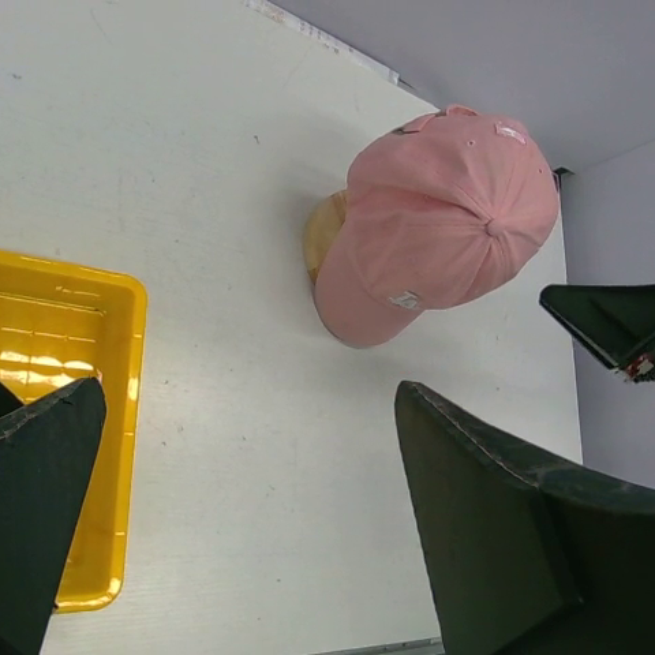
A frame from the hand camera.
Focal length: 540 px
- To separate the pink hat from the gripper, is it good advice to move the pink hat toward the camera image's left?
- No.
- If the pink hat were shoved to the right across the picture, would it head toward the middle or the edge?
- The edge.
